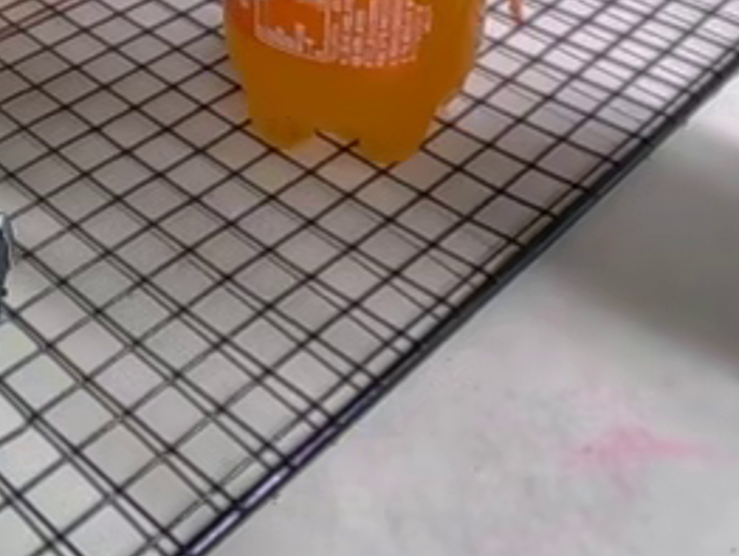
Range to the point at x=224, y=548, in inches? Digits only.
8.0

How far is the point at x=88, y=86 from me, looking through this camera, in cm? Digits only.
29.9

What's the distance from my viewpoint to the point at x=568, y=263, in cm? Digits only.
25.2

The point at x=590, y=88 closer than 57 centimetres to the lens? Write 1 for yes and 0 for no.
1

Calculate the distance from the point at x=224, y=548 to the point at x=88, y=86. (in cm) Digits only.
14.9

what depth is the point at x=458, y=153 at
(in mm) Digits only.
280

